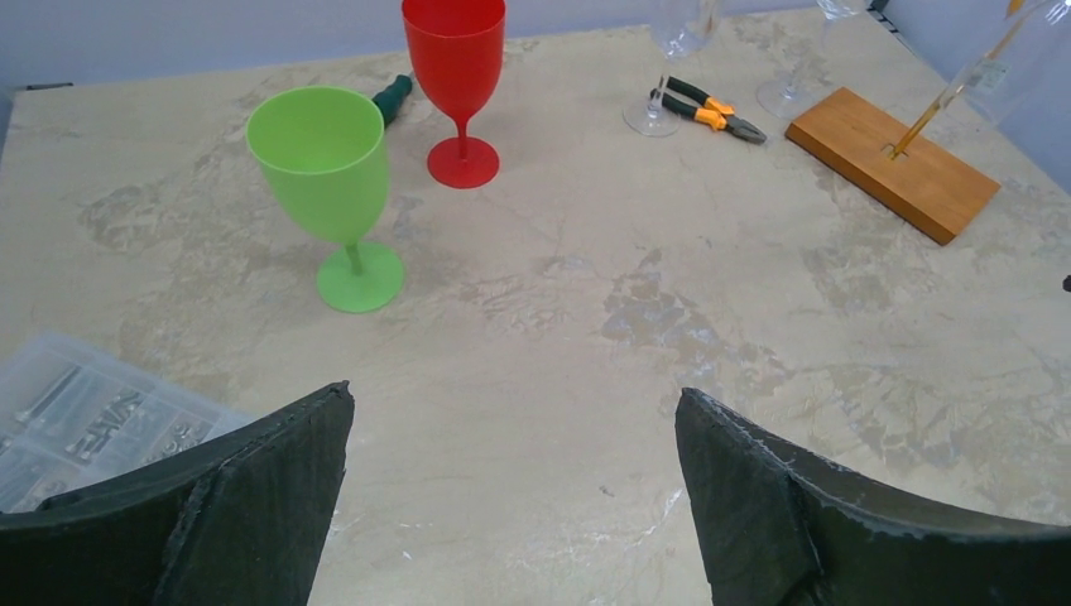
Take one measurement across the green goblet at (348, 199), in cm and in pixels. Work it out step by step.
True span ≈ 18.2 cm
Edges: (294, 88), (395, 296)
Apparent span = √((395 - 294)² + (296 - 88)²) = 231 px
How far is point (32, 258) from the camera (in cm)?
45.5
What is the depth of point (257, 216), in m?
0.501
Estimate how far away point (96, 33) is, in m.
0.551
